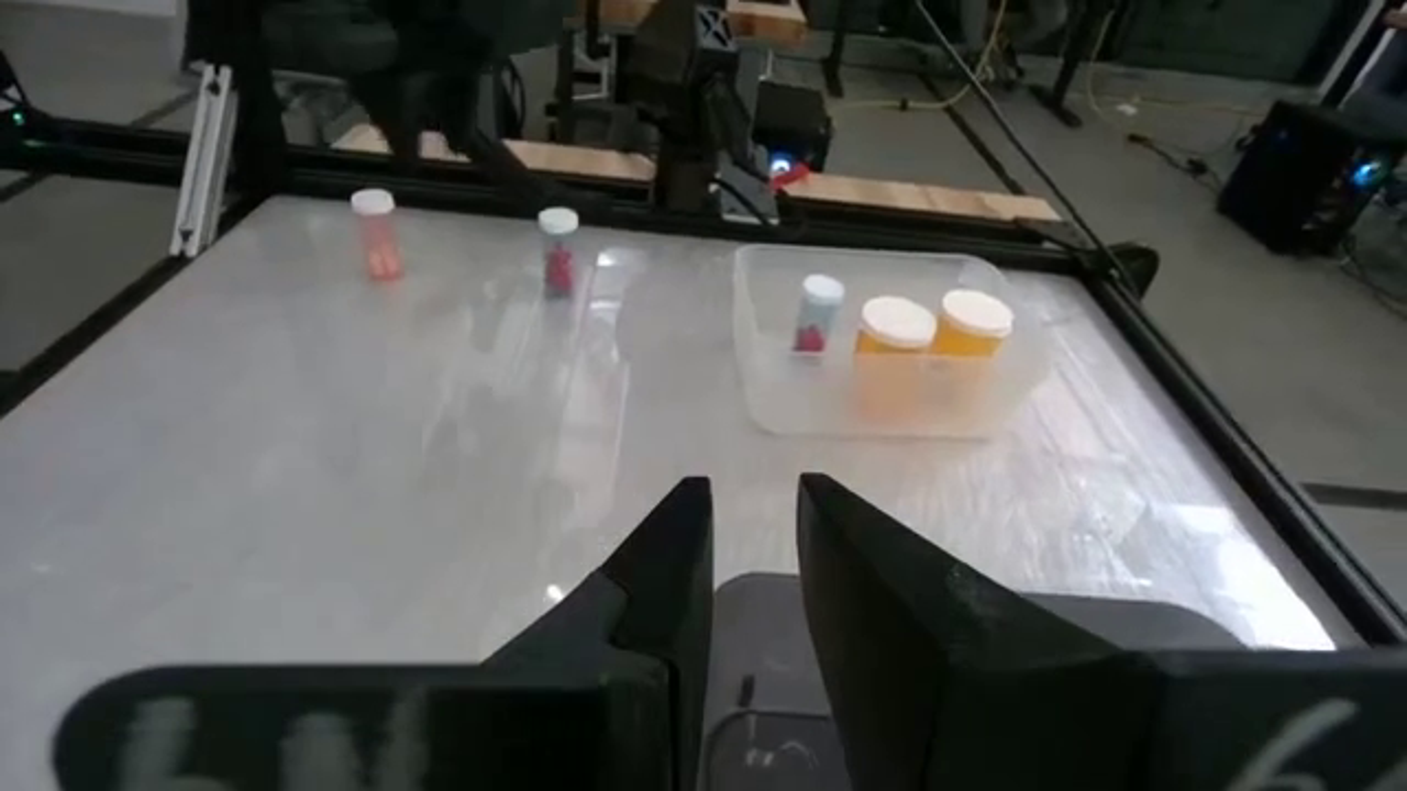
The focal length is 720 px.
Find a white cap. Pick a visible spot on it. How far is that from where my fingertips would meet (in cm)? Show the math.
Where the fingertips would meet: at (767, 516), depth ~ 10.9 cm
White cap: at (975, 308), depth ~ 43.9 cm
Ahead = object depth - fingertip depth = 43.9 - 10.9 = 33.0 cm
Right of the fingertips ~ 15.9 cm
Down from the fingertips ~ -7.1 cm
Total distance = sqrt(ahead**2 + right**2 + down**2) = sqrt(33.0**2 + 15.9**2 + (-7.1)**2) = 37.3 cm
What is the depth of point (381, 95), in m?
0.387
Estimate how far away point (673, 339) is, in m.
0.498
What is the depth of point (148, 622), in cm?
30.0
